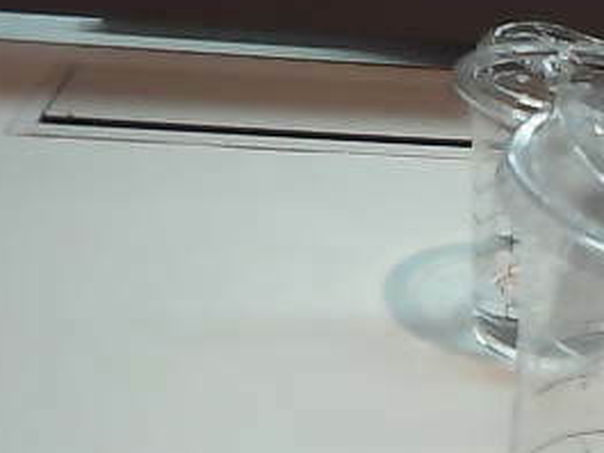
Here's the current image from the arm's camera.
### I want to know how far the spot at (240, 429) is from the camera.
14 inches

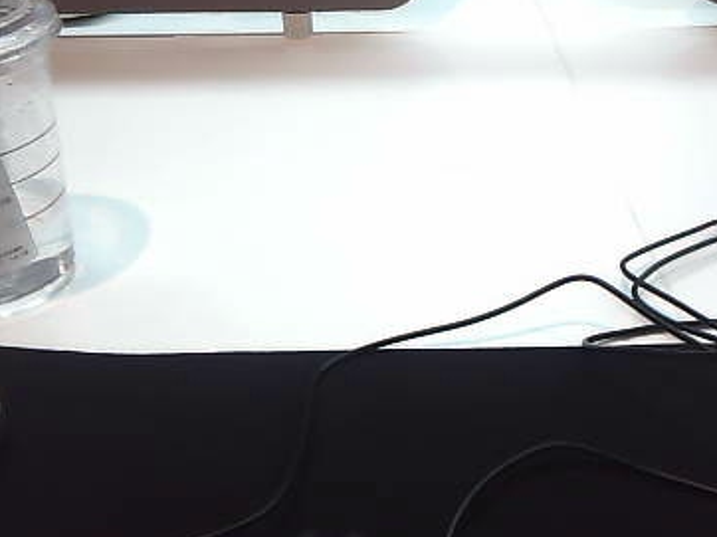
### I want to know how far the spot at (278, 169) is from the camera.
20 inches

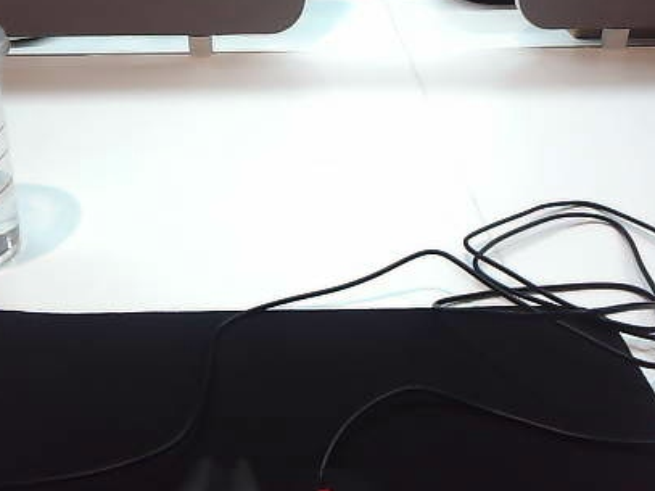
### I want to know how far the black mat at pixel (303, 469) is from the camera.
11 inches

